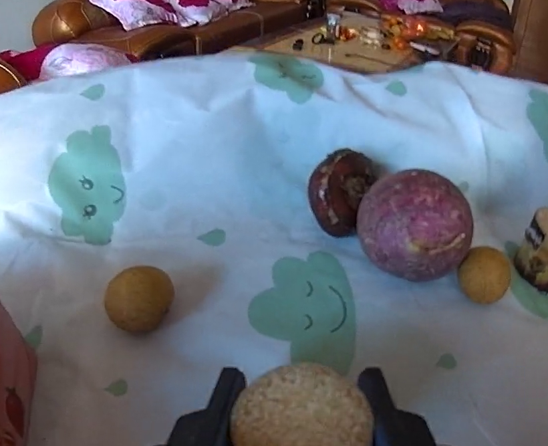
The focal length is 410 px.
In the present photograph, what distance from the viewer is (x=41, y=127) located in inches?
7.73

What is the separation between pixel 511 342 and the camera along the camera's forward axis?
14.7 cm

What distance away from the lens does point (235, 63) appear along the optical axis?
0.219 m

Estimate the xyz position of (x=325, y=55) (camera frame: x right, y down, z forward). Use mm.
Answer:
(188, -656, 1496)

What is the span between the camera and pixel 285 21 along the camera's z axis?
2774 mm

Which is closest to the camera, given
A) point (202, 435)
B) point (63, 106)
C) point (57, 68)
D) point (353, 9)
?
point (202, 435)

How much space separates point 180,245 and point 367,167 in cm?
9.8

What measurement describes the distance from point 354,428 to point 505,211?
0.604 ft

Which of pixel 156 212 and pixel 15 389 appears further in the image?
pixel 156 212

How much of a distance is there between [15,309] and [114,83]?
13.0 centimetres

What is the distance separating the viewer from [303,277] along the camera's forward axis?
0.178 m

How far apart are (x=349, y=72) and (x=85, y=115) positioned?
0.149 m

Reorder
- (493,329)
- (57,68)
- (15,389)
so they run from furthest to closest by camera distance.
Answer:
(57,68) > (493,329) > (15,389)

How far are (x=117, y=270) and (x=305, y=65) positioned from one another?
0.157 meters

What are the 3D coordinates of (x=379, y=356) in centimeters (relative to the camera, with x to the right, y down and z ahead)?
(4.0, 5.0, 14.6)

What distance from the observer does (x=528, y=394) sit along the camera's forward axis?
0.127m

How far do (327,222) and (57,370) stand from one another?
0.135 m

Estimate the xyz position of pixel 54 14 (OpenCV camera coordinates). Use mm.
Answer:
(-1266, -1241, 1898)

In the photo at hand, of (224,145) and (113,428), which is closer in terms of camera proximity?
(113,428)

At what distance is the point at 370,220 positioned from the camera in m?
0.164

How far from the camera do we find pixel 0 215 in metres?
0.197

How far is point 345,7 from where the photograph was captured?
2994 millimetres

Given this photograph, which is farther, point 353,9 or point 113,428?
point 353,9
